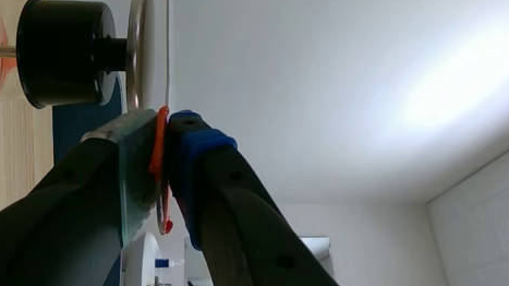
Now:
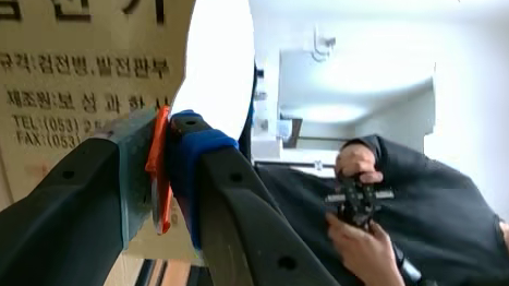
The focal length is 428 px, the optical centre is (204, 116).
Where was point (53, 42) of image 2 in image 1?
out of view
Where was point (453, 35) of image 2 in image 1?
[341, 215]
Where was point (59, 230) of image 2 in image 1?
on the gripper
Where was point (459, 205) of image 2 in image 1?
out of view
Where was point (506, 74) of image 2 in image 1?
[391, 250]
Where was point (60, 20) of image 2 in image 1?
out of view
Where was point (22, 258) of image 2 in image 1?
on the gripper
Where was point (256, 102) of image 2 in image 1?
out of view
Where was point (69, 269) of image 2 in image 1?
on the gripper
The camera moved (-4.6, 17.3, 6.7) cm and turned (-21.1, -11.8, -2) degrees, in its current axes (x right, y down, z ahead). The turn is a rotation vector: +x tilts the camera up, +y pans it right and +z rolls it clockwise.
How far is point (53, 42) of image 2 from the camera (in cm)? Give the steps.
Match in image 1: out of view, so can't triangulate
Estimated depth ≈ 16.6 cm
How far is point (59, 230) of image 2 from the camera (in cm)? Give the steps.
Match in image 1: it moves with the camera, so can't triangulate
Estimated depth ≈ 7.1 cm
